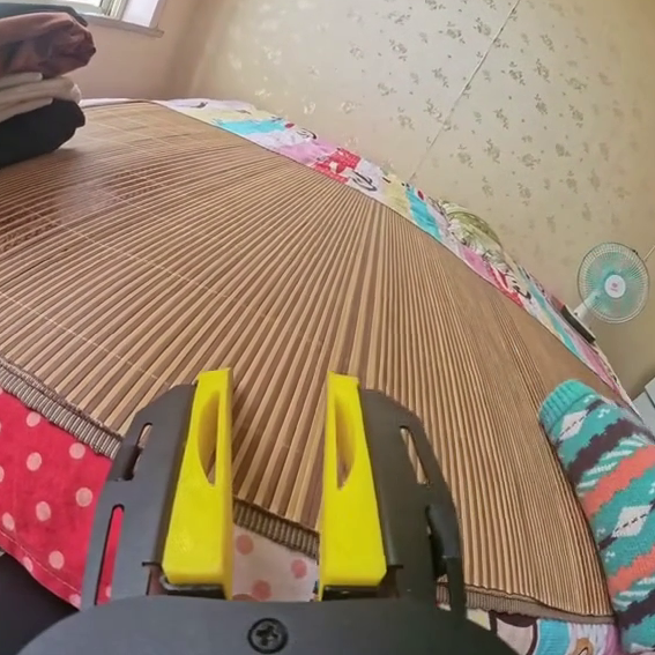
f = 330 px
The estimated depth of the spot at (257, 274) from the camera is 34 centimeters.
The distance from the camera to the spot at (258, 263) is 36 centimeters.
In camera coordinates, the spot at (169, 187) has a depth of 43 centimeters.
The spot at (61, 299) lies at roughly 20 centimeters from the camera.
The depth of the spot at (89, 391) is 16 centimeters.
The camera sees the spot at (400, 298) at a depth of 48 centimeters.
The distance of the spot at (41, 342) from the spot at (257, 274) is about 22 centimeters.
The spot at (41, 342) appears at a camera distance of 16 centimeters.
